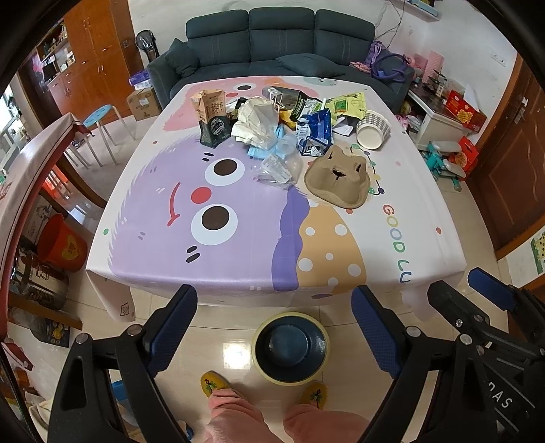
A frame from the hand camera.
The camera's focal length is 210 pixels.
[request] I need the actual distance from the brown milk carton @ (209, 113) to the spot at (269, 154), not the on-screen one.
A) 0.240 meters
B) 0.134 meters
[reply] B)
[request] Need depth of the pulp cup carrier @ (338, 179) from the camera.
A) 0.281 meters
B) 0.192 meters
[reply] A)
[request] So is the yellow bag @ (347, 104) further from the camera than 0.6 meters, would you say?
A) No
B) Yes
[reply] A)
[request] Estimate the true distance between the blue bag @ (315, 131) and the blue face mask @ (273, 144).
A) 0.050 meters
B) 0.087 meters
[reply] B)
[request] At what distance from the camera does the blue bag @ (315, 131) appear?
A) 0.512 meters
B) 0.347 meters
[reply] B)
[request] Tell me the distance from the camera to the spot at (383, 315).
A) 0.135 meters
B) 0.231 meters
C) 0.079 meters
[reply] C)
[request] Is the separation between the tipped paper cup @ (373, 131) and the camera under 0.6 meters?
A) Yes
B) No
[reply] A)
